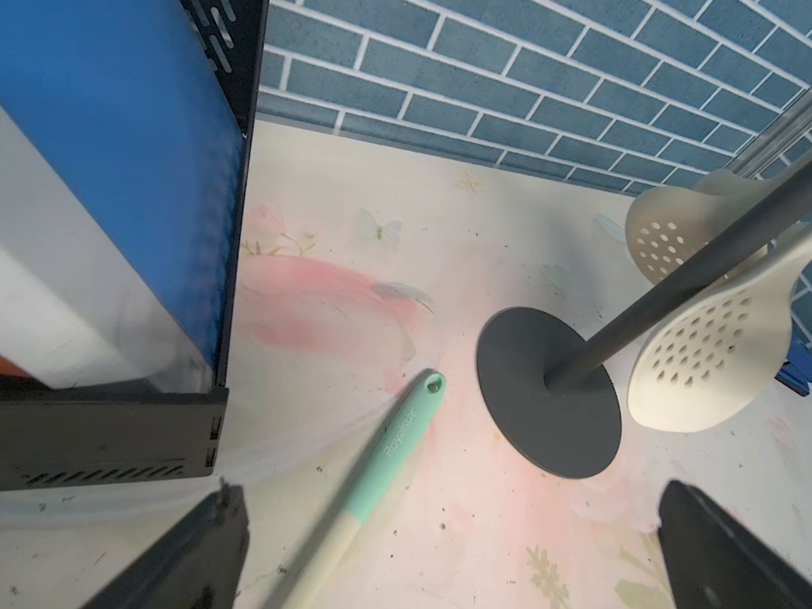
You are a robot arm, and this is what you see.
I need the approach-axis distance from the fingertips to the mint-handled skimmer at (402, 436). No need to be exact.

Still 5 inches.

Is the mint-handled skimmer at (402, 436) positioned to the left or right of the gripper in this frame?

Hmm, left.

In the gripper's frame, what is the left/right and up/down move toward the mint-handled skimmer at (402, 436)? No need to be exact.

It's 1 inch to the left and 6 inches down in the gripper's frame.

